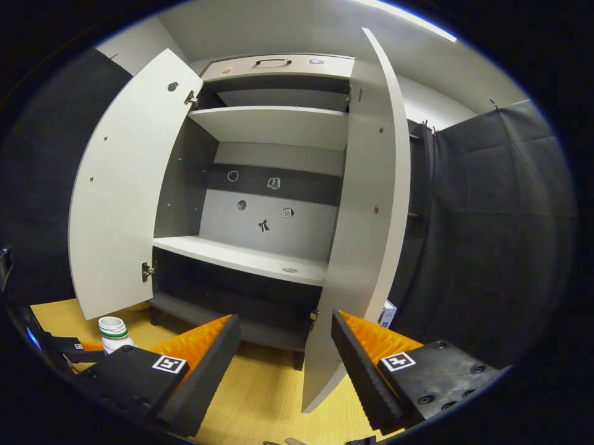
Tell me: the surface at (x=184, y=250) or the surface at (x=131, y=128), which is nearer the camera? surface at (x=131, y=128)
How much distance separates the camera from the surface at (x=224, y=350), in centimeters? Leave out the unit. 9.3
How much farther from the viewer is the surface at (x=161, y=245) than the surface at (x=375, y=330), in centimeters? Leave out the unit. 32.1
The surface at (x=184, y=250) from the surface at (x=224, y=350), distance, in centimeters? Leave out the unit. 40.0
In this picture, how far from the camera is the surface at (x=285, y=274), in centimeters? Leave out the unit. 41.4
